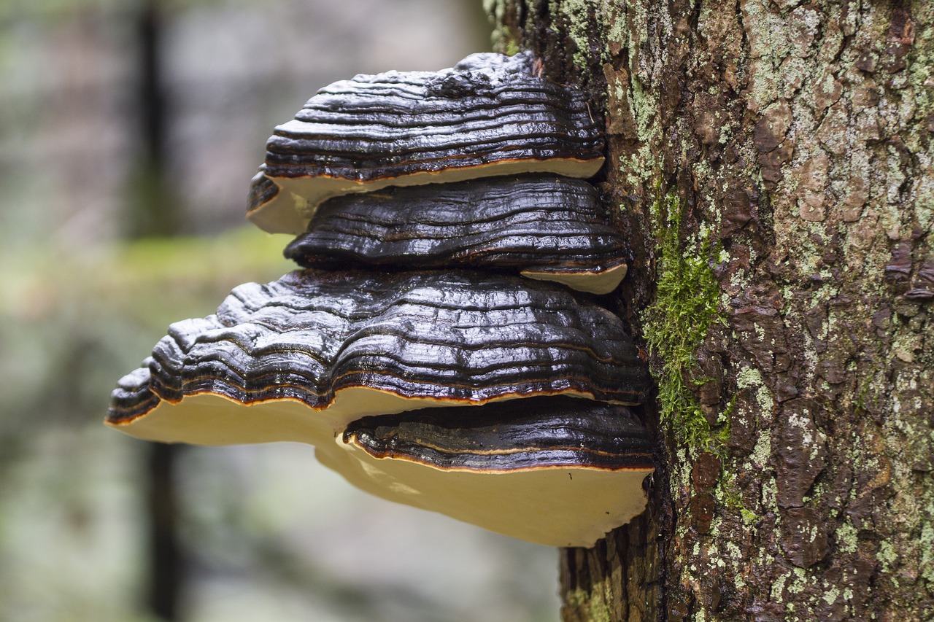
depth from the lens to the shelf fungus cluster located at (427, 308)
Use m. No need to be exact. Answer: The shelf fungus cluster located at (427, 308) appears at a camera distance of 0.37 metres.
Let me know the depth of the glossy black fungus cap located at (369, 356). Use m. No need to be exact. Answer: Looking through the camera, the glossy black fungus cap located at (369, 356) is about 0.35 metres away.
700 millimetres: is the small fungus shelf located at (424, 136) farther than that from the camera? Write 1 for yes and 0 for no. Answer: 0
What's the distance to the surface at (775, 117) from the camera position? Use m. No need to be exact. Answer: The distance between the lens and the surface at (775, 117) is 0.36 metres.
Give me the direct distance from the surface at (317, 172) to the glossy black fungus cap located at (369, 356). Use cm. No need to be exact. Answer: As the crow flies, the surface at (317, 172) to the glossy black fungus cap located at (369, 356) is 9 centimetres.
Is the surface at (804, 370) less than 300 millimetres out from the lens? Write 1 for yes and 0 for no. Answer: 0
